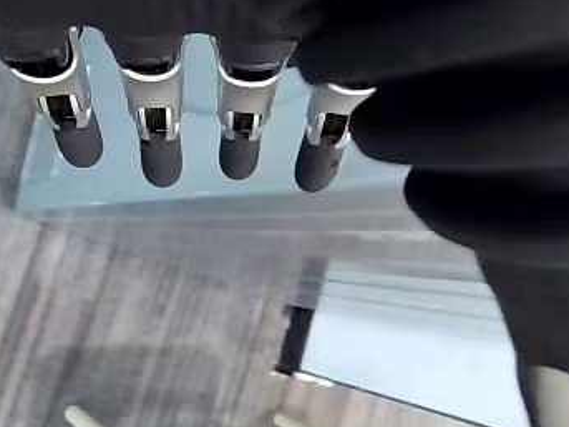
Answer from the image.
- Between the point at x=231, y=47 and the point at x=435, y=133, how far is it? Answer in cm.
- Looks like 5.0 centimeters.
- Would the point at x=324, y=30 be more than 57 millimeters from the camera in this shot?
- yes
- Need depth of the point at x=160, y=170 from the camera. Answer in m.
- Estimated at 0.183 meters.
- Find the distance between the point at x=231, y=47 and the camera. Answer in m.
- About 0.103 meters from the camera.
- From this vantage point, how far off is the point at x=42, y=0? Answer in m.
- Its depth is about 0.084 meters.
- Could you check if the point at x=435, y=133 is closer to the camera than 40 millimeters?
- no
